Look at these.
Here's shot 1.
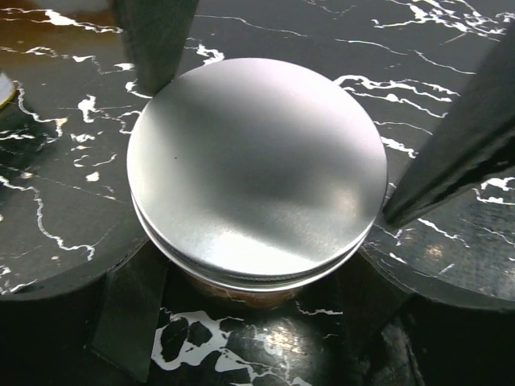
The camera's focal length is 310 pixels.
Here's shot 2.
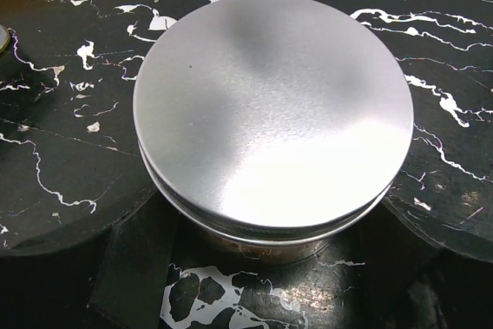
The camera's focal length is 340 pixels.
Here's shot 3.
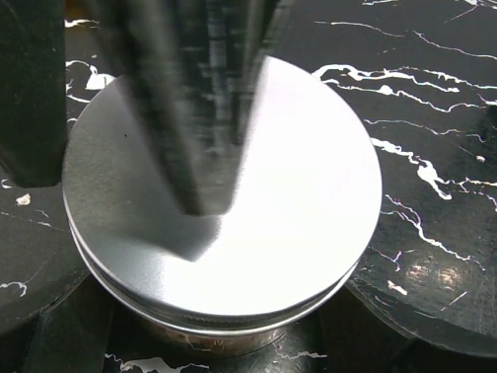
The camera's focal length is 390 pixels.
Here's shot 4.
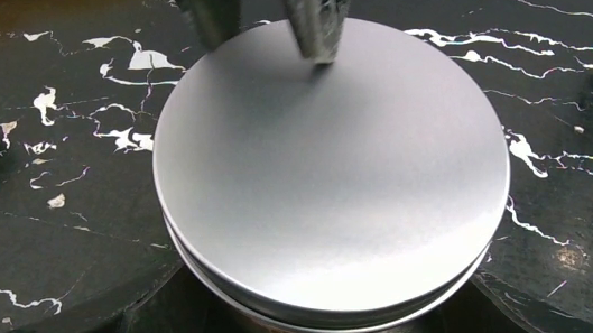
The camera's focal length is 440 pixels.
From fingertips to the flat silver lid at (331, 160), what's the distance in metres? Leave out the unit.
0.060
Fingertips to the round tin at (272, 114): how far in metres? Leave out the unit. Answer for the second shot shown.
0.061
